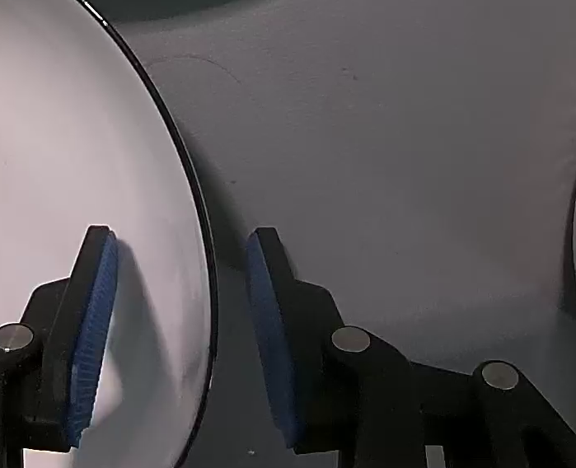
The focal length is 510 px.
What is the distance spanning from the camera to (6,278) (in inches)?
5.18

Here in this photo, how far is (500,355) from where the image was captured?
0.534ft

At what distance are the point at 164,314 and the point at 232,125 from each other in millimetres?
60

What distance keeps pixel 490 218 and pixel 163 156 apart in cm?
10.5

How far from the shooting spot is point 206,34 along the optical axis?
0.469 feet

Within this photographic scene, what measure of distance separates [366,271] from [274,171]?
42 mm

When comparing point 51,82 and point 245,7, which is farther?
point 245,7

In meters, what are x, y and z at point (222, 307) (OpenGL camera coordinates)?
(-0.020, -0.023, -0.156)

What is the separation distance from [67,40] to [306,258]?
0.304 feet

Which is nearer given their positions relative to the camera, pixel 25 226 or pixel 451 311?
pixel 25 226

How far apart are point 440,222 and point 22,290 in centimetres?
12.7

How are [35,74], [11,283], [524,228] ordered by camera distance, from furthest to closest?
[524,228] > [11,283] > [35,74]

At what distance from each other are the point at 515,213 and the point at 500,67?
0.046m

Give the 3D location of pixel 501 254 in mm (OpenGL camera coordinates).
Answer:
(70, -10, -157)

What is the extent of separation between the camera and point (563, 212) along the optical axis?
15.6 centimetres

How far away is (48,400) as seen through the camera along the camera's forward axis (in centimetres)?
6.5

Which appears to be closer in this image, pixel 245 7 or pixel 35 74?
pixel 35 74

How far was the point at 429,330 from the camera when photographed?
16.0cm

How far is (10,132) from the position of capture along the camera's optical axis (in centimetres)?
12.0

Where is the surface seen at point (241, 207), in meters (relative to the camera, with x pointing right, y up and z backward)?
(-0.014, 0.008, -0.152)

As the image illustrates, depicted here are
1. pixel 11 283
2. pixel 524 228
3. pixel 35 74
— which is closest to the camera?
pixel 35 74

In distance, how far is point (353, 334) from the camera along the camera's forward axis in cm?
8.4

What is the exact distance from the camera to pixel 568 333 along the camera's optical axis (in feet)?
0.532
